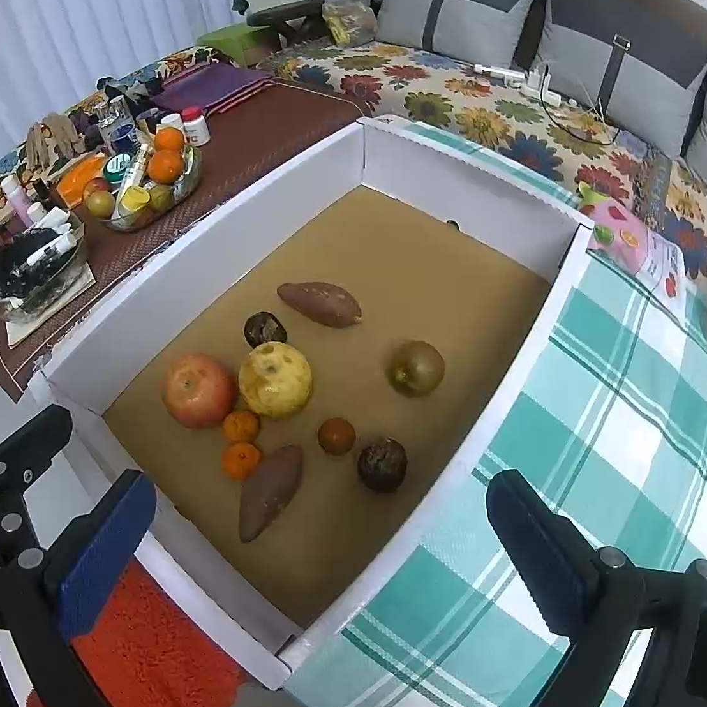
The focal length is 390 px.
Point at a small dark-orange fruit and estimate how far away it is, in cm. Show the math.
Location: (336, 436)
Opposite edges: (317, 437), (356, 437)
Size in the image = 356 - 317 = 39 px
Physical size ~ 3.2 cm
Depth = focal length * physical size / size in the image = 390 * 3.2 / 39 = 32.0 cm
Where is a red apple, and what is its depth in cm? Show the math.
Location: (198, 389)
Opposite edges: (200, 353), (200, 428)
Size in the image = 428 - 353 = 75 px
Physical size ~ 6.4 cm
Depth = focal length * physical size / size in the image = 390 * 6.4 / 75 = 33.3 cm
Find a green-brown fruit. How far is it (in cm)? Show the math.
Location: (416, 367)
Opposite edges: (389, 355), (441, 382)
Size in the image = sqrt((441 - 389)**2 + (382 - 355)**2) = 59 px
Physical size ~ 5.2 cm
Depth = focal length * physical size / size in the image = 390 * 5.2 / 59 = 34.4 cm
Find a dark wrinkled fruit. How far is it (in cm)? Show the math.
Location: (381, 463)
Opposite edges: (374, 492), (388, 438)
Size in the image = sqrt((388 - 374)**2 + (492 - 438)**2) = 56 px
Physical size ~ 4.5 cm
Depth = focal length * physical size / size in the image = 390 * 4.5 / 56 = 31.3 cm
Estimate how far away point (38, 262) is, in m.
0.530
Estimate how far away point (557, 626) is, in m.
0.062
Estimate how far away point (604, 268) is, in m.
0.414
